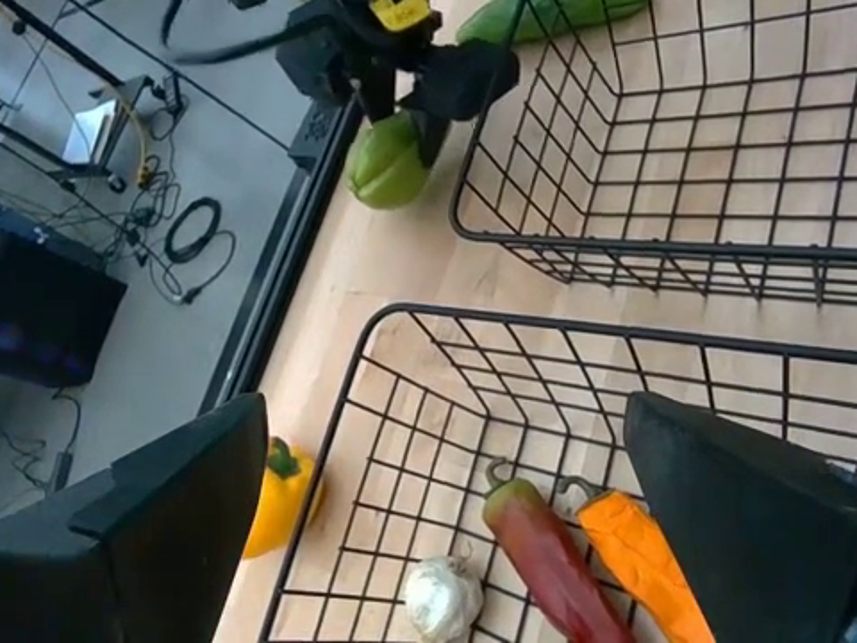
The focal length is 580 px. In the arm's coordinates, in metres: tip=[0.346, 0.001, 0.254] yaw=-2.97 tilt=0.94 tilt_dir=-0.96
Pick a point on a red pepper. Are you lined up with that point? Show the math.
Red pepper: pixel (557, 554)
Spot straight below the gripper: (644, 548)
Gap right in the image ~ -0.045 m
Gap up in the image ~ 0.000 m
Image right, in the arm's axes = (cos(yaw), sin(yaw)) = (cos(-2.97), sin(-2.97)) = (-0.985, -0.171)
Image up, in the arm's axes = (-sin(yaw), cos(yaw)) = (0.171, -0.985)
Move = gap right * image right + gap up * image up = -0.045 * (-0.985, -0.171) + 0.000 * (0.171, -0.985) = (0.044, 0.008) m
Target = tip + move = (0.346, 0.001) + (0.044, 0.008) = (0.390, 0.009) m
Distance to move = sqrt(0.044**2 + 0.008**2) = 0.045 m
Lined up (within 0.02 m)? 0.045 >= 0.02, so no
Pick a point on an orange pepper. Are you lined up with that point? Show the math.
Orange pepper: pixel (641, 558)
Spot straight below the gripper: (644, 548)
Gap right in the image ~ -0.003 m
Gap up in the image ~ -0.005 m
Image right, in the arm's axes = (cos(yaw), sin(yaw)) = (cos(-2.97), sin(-2.97)) = (-0.985, -0.171)
Image up, in the arm's axes = (-sin(yaw), cos(yaw)) = (0.171, -0.985)
Move = gap right * image right + gap up * image up = -0.003 * (-0.985, -0.171) + (-0.005) * (0.171, -0.985) = (0.002, 0.005) m
Target = tip + move = (0.346, 0.001) + (0.002, 0.005) = (0.348, 0.006) m
Distance to move = sqrt(0.002**2 + 0.005**2) = 0.005 m
Lined up (within 0.02 m)? 0.005 < 0.02, so yes
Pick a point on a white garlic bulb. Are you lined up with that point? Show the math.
White garlic bulb: pixel (440, 599)
Spot straight below the gripper: (644, 548)
Gap right in the image ~ -0.113 m
Gap up in the image ~ -0.021 m
Image right, in the arm's axes = (cos(yaw), sin(yaw)) = (cos(-2.97), sin(-2.97)) = (-0.985, -0.171)
Image up, in the arm's axes = (-sin(yaw), cos(yaw)) = (0.171, -0.985)
Move = gap right * image right + gap up * image up = -0.113 * (-0.985, -0.171) + (-0.021) * (0.171, -0.985) = (0.108, 0.040) m
Target = tip + move = (0.346, 0.001) + (0.108, 0.040) = (0.454, 0.041) m
Distance to move = sqrt(0.108**2 + 0.040**2) = 0.115 m
Lined up (within 0.02 m)? 0.115 >= 0.02, so no
